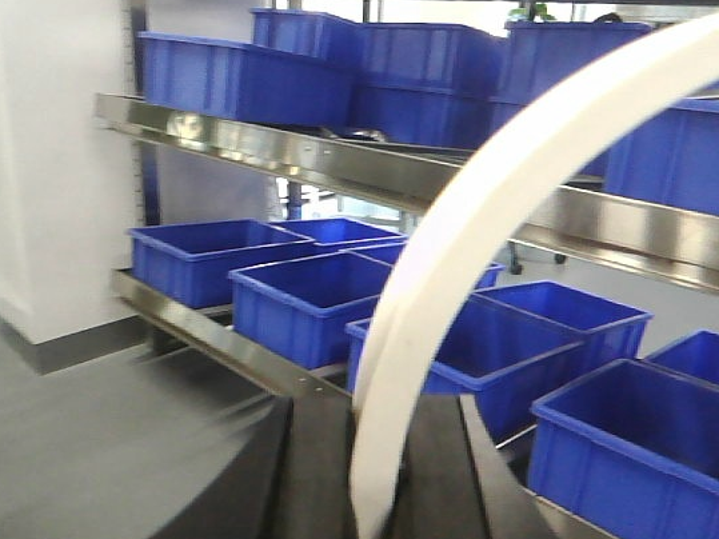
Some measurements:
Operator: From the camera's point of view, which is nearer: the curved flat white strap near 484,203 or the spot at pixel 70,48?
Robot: The curved flat white strap near 484,203.
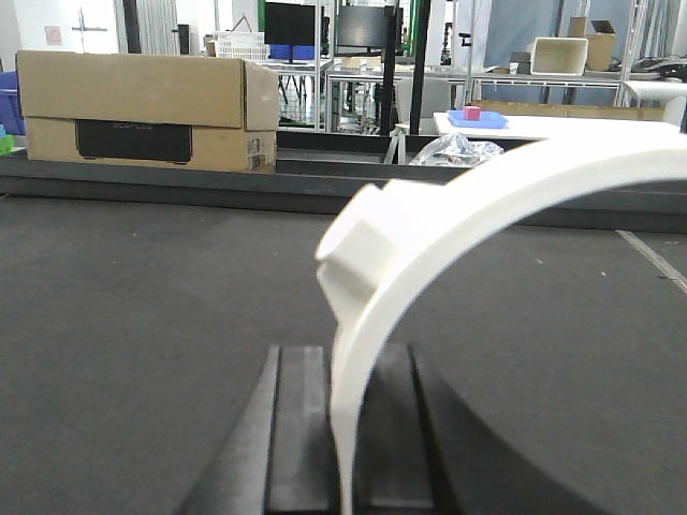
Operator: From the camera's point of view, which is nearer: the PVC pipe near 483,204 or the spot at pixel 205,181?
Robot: The PVC pipe near 483,204.
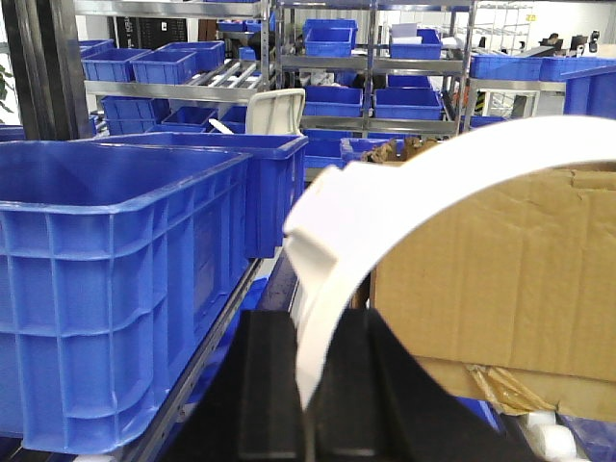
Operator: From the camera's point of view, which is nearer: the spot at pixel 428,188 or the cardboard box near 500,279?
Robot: The spot at pixel 428,188.
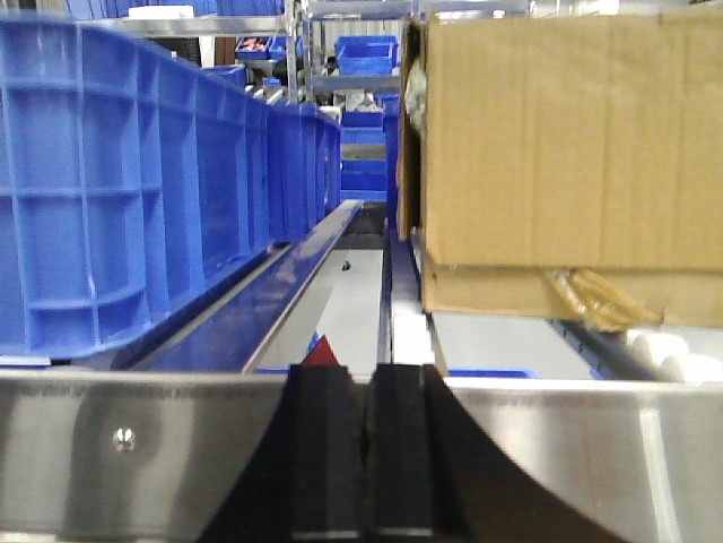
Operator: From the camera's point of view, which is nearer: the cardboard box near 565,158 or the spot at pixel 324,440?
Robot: The spot at pixel 324,440.
